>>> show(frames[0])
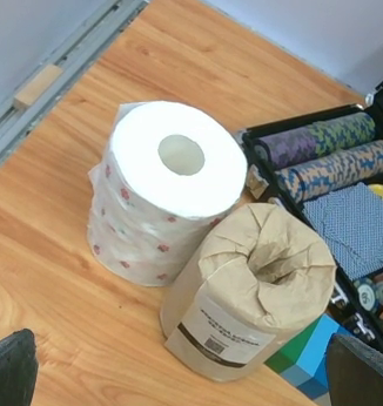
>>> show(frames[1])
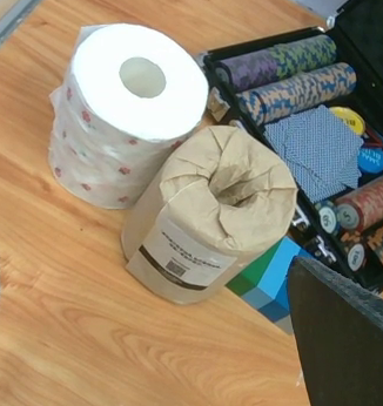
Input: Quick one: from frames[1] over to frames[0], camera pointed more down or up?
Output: Up.
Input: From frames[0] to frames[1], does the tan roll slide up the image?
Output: Yes.
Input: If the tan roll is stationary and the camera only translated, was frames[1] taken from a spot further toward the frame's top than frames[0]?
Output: No.
